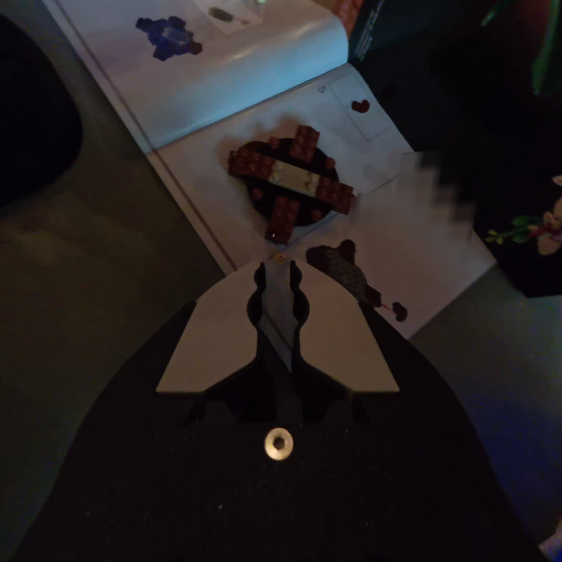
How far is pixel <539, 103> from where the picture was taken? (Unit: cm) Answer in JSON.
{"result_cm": 11.8}

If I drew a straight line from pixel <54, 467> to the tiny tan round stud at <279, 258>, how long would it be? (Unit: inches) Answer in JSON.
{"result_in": 6.3}

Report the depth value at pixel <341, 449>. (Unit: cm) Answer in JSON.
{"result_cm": 4.9}

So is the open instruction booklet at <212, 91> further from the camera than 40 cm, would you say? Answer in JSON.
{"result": false}

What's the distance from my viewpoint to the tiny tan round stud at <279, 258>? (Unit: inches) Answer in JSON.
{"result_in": 6.1}

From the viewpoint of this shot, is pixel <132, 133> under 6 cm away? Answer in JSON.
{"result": false}

